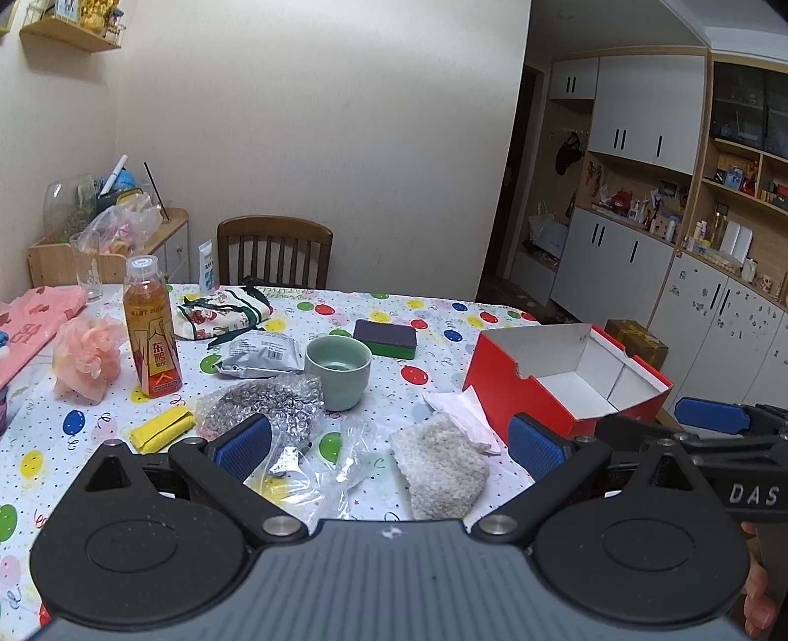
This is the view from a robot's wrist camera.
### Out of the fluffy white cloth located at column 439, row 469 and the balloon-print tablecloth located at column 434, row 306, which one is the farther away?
balloon-print tablecloth

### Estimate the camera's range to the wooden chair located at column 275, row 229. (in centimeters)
125.4

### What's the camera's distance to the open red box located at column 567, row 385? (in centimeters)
59.5

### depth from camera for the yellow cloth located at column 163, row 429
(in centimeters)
34.8

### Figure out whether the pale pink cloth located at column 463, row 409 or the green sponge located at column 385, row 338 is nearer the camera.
pale pink cloth

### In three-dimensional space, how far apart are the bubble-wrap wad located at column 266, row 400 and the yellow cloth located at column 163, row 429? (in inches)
5.1

